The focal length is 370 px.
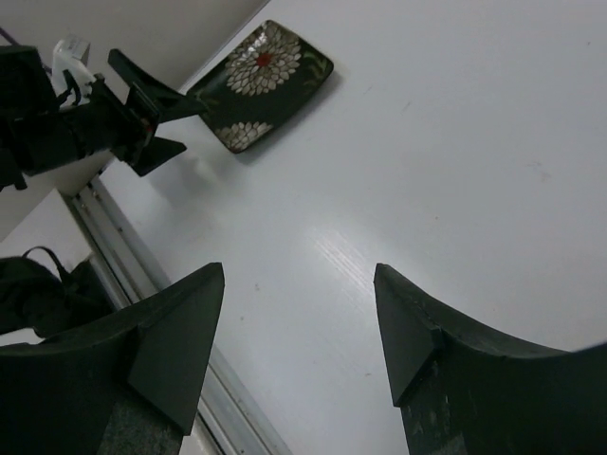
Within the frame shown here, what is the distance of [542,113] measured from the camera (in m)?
0.407

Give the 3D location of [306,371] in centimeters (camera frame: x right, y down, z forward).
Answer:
(-0.5, 15.4, 39.1)

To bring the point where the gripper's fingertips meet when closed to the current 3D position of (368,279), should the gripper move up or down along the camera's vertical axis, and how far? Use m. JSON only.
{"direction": "down", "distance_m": 0.040}

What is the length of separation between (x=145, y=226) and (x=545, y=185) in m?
0.524

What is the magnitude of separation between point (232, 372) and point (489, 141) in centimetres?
39.0

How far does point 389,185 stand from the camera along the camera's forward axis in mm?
441

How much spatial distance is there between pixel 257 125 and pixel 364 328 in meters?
0.324

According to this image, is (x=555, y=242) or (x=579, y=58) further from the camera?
(x=579, y=58)

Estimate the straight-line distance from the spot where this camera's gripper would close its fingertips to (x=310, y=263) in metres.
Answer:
0.290

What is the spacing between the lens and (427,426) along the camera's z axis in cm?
8.1

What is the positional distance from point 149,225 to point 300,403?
343 mm

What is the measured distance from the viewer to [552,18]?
1.470 feet

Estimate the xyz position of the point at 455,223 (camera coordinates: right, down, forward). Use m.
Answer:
(0.153, -0.002, 0.395)

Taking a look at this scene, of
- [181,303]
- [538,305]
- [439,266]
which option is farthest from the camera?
[439,266]

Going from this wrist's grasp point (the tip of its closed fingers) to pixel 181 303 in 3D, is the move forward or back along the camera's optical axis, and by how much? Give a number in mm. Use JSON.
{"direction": "back", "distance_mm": 47}

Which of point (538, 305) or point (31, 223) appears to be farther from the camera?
point (31, 223)

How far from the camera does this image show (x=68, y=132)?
0.389m

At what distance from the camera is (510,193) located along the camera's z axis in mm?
387

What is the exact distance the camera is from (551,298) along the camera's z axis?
33.7cm

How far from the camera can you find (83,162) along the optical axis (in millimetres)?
661

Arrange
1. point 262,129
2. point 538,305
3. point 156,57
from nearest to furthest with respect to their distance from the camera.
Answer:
point 538,305
point 262,129
point 156,57

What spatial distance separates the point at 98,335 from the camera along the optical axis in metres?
0.077

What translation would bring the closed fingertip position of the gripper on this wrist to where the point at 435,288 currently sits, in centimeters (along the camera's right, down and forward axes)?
(13.2, 4.6, 22.8)

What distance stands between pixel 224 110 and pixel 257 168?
0.415 feet

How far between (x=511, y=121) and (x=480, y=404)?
0.436 meters

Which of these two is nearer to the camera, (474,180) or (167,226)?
(474,180)

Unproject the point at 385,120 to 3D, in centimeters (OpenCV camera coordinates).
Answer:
(9.5, -13.4, 47.7)
